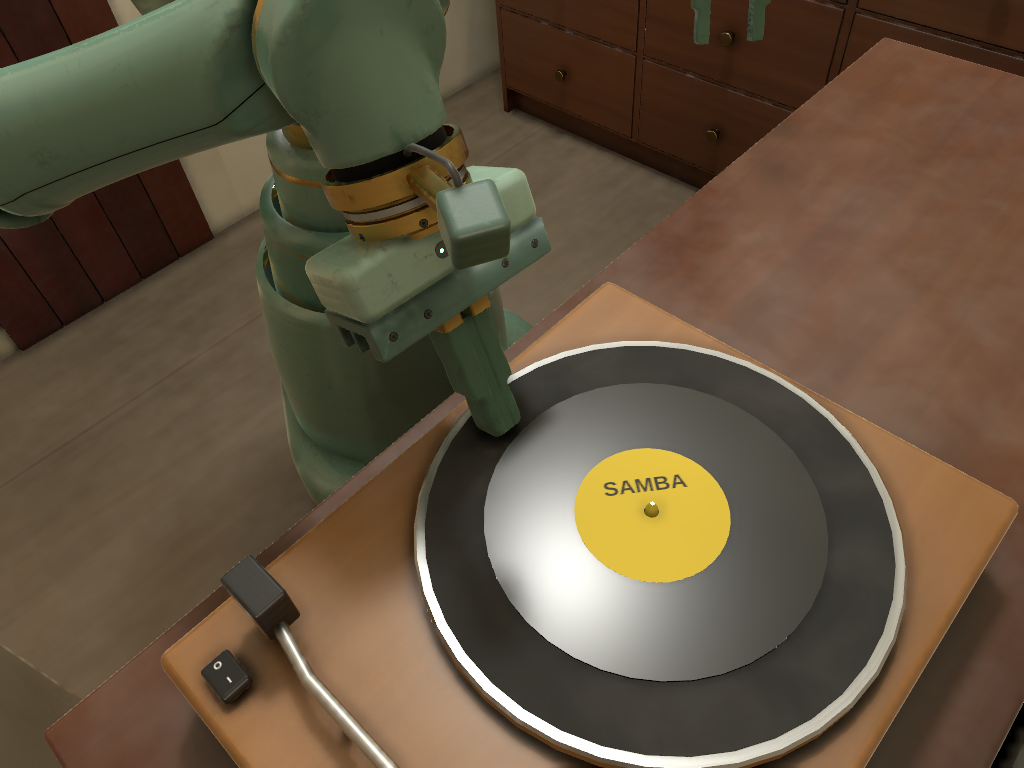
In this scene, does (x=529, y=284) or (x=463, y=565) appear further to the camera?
(x=529, y=284)

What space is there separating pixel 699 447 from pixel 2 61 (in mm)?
1590

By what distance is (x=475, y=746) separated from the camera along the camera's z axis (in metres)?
0.348

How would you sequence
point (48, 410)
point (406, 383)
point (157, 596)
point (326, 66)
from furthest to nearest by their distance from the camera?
point (48, 410)
point (157, 596)
point (406, 383)
point (326, 66)

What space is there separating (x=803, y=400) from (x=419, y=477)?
0.225 m

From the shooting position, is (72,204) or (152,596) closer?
(152,596)

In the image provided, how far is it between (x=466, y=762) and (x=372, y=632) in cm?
7.8

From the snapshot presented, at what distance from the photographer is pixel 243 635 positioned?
15.31 inches

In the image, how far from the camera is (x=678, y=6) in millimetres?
1660

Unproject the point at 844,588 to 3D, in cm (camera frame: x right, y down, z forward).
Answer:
(15.9, 9.8, 37.1)

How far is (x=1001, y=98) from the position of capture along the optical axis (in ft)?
2.492

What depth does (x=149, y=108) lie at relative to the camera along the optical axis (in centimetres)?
33.4

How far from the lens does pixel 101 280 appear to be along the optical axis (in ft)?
5.903

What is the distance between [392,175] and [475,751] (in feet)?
0.839

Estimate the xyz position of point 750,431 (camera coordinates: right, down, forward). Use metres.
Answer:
(0.133, 0.026, 0.432)

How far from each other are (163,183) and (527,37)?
98.0 centimetres

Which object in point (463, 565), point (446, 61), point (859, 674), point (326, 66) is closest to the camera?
point (326, 66)

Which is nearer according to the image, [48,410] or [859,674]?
[859,674]

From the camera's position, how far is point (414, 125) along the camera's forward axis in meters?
0.331

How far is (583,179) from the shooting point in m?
2.027

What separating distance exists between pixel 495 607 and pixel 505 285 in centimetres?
144.6

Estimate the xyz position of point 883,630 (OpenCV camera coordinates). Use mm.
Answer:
(171, 113, 357)

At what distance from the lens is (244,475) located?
1.485 metres
